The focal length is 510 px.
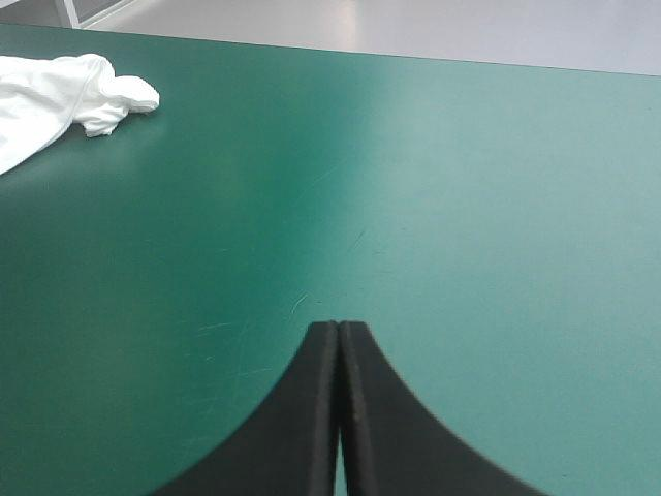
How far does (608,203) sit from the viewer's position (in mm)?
456

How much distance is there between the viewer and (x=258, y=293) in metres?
0.372

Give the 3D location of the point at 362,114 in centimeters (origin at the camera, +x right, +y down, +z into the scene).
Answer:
(3.8, -12.8, 59.5)

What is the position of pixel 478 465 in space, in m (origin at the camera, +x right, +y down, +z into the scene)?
(0.019, 0.031, 0.066)

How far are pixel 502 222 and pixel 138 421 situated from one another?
31.4 centimetres

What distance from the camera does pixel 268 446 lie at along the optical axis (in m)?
0.070

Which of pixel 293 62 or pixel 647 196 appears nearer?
pixel 647 196

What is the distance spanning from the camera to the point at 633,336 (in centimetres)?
34.1

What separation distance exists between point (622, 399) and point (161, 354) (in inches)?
11.14

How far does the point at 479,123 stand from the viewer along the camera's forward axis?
57.5cm

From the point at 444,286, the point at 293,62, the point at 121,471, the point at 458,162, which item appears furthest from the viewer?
the point at 293,62

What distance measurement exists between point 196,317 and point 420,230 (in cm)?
19.2

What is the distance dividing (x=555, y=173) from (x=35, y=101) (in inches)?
21.98

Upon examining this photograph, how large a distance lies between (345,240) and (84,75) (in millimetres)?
375

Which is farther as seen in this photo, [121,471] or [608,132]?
[608,132]

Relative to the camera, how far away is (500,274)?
1.269 feet

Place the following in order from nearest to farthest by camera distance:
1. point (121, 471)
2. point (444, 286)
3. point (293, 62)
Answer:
point (121, 471) → point (444, 286) → point (293, 62)

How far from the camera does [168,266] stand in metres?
0.396

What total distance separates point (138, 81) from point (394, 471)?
61.3 centimetres

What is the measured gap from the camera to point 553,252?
0.405 metres

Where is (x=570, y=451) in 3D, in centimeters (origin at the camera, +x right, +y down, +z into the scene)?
(13.1, 12.3, 28.0)

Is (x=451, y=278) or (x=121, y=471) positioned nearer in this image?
(x=121, y=471)

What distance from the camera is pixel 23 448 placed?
0.282 m
